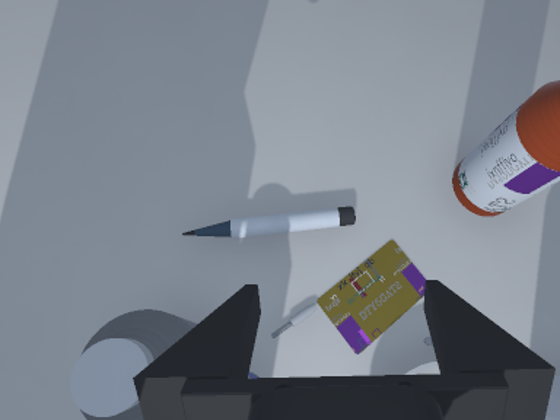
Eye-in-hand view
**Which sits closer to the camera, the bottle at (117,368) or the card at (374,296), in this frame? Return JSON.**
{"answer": "bottle"}

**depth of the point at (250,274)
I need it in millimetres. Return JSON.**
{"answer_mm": 366}

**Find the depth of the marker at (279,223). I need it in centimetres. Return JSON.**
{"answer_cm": 36.3}

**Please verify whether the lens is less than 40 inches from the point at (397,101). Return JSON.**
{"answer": true}

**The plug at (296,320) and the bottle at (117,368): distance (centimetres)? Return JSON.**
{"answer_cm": 17.3}

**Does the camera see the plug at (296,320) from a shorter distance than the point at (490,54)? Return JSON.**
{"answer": true}

